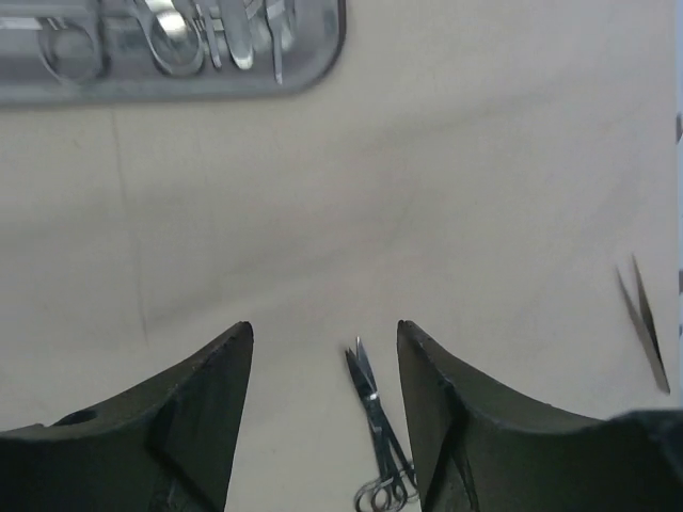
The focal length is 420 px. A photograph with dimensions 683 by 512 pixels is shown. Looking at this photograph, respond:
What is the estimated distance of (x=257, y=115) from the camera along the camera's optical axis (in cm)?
20.5

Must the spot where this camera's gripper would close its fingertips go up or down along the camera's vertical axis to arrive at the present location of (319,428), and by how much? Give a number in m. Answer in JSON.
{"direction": "down", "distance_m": 0.079}

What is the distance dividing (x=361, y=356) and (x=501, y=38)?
0.654 feet

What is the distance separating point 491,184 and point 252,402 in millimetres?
191

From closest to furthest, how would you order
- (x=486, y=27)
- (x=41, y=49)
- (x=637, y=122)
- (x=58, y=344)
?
(x=41, y=49) < (x=58, y=344) < (x=486, y=27) < (x=637, y=122)

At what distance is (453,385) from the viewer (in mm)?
87

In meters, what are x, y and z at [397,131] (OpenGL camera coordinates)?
(0.027, 0.070, -0.226)

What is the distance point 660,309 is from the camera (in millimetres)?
316

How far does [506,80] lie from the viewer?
0.237 metres

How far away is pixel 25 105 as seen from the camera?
0.178 metres

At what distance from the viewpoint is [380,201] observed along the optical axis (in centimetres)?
23.2

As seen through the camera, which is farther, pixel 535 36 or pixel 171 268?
pixel 535 36

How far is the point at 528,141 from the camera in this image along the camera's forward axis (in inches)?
9.85

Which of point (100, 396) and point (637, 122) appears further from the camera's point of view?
point (637, 122)

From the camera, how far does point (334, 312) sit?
240 millimetres

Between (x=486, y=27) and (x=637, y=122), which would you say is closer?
(x=486, y=27)

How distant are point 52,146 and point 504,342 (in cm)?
27.8

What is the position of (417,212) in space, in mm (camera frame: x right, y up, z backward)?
(40, 27, -240)

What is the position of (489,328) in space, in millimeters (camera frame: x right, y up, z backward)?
(93, -45, -274)

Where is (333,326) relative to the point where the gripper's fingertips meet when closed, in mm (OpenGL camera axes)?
(-1, -15, -94)

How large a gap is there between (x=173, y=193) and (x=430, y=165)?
13.8 centimetres

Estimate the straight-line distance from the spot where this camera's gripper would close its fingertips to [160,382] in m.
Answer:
0.067

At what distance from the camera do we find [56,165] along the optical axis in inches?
7.32

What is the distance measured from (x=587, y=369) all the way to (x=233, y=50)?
1.036 ft

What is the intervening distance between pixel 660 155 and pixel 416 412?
28.3 cm

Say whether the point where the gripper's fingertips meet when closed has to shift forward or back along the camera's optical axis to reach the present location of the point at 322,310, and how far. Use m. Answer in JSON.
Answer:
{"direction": "forward", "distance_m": 0.090}

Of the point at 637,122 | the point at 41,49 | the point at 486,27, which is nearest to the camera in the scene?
the point at 41,49
